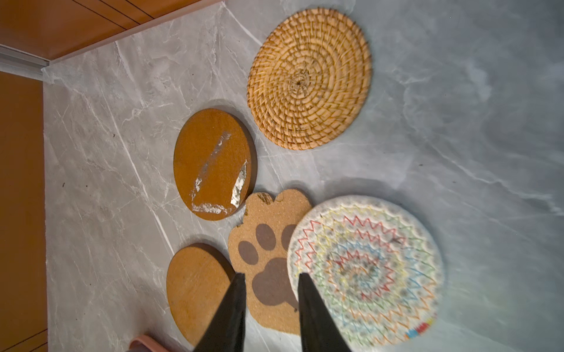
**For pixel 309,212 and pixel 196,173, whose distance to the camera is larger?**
Pixel 196,173

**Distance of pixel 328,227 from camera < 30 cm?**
Yes

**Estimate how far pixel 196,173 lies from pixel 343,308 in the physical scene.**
18.0 cm

